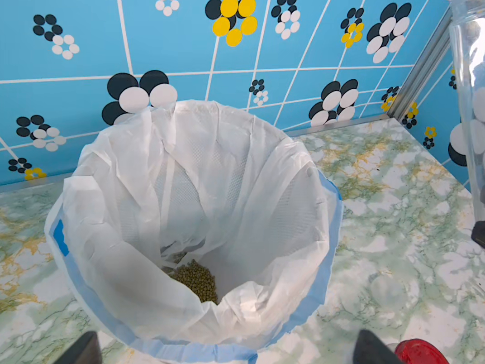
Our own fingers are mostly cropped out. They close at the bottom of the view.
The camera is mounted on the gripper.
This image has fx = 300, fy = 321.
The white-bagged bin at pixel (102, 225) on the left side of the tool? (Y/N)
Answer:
Y
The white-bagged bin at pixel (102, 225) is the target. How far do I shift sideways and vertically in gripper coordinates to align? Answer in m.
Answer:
0.10 meters left, then 0.06 meters down.
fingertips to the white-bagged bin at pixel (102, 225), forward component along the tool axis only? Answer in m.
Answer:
0.14 meters.
